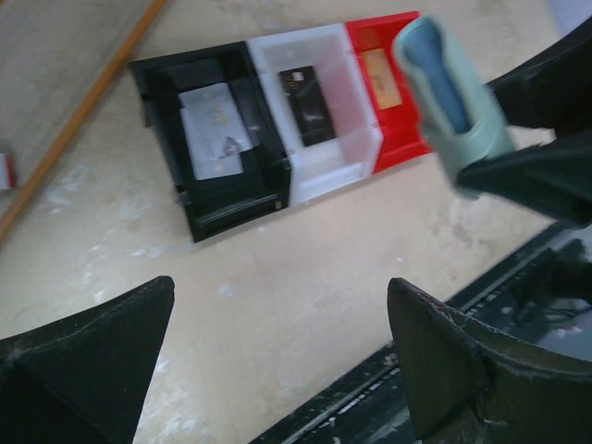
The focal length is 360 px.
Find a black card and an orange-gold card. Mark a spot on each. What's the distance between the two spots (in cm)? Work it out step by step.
Black card: pixel (311, 104), depth ≈ 47.6 cm
Orange-gold card: pixel (379, 79), depth ≈ 52.0 cm
Offset in the image plane ≈ 11.4 cm
Depth offset = 52.0 - 47.6 = 4.4 cm
Distance = sqrt(offset in the image plane^2 + depth offset^2) = sqrt(11.4^2 + 4.4^2) = 12.2 cm
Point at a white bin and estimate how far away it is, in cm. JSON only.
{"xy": [319, 47], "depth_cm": 43.2}
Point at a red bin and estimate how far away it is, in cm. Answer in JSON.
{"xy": [407, 148], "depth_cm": 48.1}
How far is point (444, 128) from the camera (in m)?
0.204
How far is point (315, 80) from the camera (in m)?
0.480
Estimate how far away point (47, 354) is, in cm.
7.3
